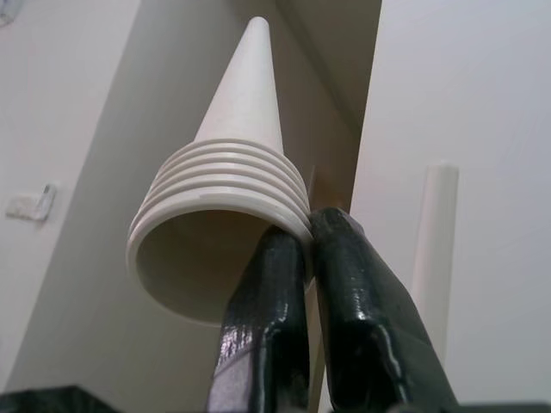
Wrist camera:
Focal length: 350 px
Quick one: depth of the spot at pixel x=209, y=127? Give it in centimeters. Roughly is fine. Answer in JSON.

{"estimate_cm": 11}

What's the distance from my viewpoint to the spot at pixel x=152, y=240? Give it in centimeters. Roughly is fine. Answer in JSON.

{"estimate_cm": 10}

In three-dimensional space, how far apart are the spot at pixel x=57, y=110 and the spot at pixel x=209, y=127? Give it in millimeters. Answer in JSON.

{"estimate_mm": 871}

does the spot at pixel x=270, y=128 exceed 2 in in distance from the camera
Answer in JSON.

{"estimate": true}

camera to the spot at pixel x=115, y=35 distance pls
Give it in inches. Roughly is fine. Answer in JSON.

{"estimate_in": 32}

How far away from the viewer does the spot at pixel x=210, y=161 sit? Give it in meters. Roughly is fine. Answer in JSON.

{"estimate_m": 0.09}

